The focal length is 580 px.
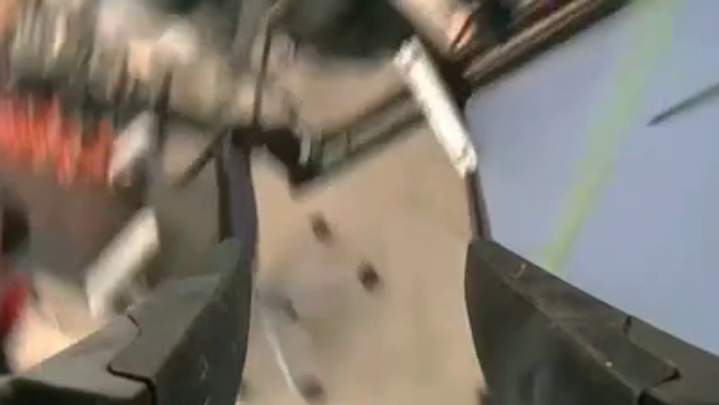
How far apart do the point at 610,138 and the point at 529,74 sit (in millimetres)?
143

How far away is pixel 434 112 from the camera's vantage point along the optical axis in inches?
25.25

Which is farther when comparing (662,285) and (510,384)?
(662,285)

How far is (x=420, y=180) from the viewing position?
79.13 inches

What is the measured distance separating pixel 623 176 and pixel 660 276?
97mm

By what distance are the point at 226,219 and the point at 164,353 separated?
1.608m

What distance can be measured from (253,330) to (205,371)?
221.0 cm

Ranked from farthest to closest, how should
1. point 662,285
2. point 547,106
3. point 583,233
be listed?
point 547,106
point 583,233
point 662,285

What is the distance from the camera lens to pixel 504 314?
0.295 feet

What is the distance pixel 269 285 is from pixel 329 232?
0.994 ft

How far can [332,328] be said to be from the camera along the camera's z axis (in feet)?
6.342

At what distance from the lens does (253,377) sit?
81.83 inches

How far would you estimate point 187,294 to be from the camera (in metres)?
0.079

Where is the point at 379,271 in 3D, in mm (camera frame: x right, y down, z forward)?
(59, 222, 1921)

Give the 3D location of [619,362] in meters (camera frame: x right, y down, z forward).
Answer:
(0.028, 0.017, 0.066)

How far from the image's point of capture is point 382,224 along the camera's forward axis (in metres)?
2.034

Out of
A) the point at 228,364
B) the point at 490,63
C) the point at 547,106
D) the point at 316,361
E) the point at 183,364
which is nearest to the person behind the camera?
the point at 183,364

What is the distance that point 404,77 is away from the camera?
2.134 feet

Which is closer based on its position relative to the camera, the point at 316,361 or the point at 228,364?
the point at 228,364

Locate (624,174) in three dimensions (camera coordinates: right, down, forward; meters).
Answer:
(0.221, -0.024, 0.507)

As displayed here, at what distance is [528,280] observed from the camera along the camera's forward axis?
89 mm

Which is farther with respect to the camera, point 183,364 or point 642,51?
point 642,51

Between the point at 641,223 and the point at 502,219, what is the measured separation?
125 mm
